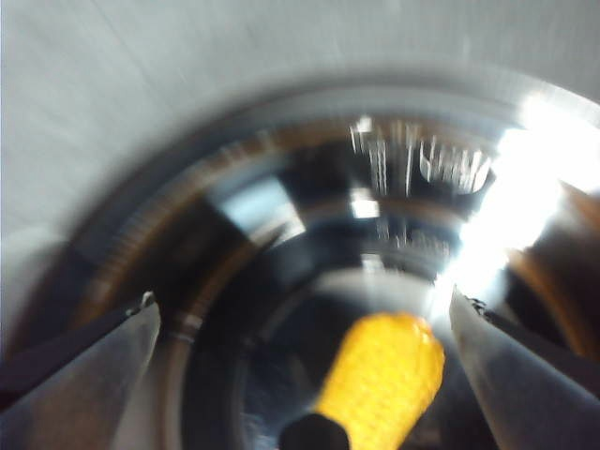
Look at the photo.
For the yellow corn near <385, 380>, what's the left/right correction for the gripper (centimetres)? 3.0 cm right.
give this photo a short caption gripper over yellow corn in a shiny metal bowl
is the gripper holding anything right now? no, its fingers are open and don't seem to be gripping anything.
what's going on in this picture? an open gripper is above a shiny metal bowl or pot with a bumpy yellow object that looks like corn inside, all a bit blurry.
